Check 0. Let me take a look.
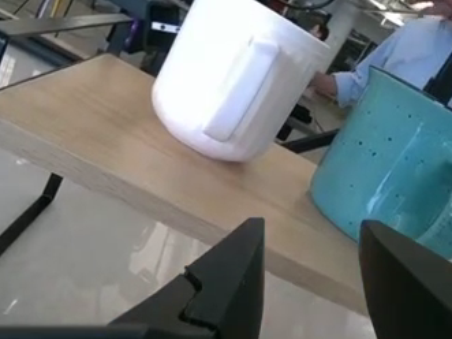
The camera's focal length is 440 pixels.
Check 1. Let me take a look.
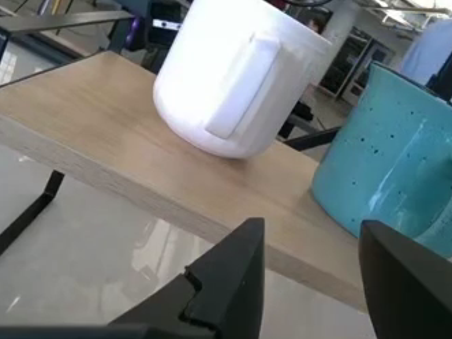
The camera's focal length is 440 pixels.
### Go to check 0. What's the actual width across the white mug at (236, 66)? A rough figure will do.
Probably around 8 cm.

